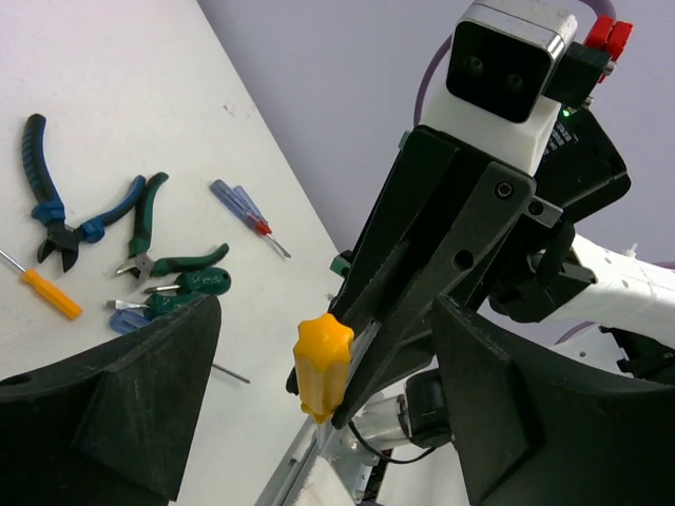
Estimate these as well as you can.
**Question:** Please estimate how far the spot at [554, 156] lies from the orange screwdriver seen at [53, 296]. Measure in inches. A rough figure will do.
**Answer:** It's about 14 inches.

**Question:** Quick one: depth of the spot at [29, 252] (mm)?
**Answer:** The camera is 325 millimetres from the spot at [29, 252].

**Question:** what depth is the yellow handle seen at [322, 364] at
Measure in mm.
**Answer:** The camera is 119 millimetres from the yellow handle seen at [322, 364].

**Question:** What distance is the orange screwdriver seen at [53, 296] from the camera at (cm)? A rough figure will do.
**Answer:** It's about 32 centimetres away.

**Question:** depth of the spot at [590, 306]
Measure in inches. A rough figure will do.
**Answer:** Around 12 inches.

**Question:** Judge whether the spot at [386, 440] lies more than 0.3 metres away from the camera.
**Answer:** yes

